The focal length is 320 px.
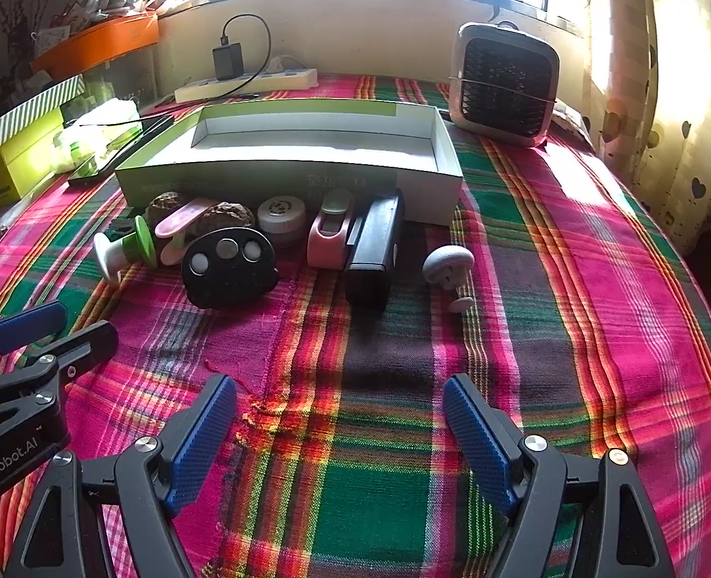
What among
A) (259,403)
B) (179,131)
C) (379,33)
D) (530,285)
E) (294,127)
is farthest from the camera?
(379,33)

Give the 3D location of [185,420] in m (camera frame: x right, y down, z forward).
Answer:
(-0.048, 0.037, 0.076)

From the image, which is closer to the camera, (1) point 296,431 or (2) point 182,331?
(1) point 296,431

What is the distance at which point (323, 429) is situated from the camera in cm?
11.0

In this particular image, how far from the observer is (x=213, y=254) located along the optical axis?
0.470ft

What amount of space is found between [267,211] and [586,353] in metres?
0.188

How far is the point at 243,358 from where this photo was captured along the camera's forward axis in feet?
0.421

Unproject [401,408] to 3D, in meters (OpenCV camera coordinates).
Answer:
(0.018, 0.046, 0.117)

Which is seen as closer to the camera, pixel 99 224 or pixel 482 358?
pixel 482 358

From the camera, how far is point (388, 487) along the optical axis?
3.77 inches

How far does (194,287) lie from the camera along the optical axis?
0.136 meters

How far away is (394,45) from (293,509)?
2.202 ft

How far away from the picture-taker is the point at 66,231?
19.5 cm

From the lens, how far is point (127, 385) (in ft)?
0.372

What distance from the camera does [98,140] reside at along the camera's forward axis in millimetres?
293

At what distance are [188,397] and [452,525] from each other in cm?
11.3

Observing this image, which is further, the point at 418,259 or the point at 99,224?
the point at 99,224

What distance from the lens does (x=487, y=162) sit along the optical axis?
267 millimetres

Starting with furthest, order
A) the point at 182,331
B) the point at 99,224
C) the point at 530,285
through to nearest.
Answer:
the point at 99,224 → the point at 530,285 → the point at 182,331

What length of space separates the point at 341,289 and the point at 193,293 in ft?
0.233

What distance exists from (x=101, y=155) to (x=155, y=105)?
0.873ft

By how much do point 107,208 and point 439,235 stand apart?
271 mm

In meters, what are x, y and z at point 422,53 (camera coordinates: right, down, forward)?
(0.135, -0.448, 0.483)
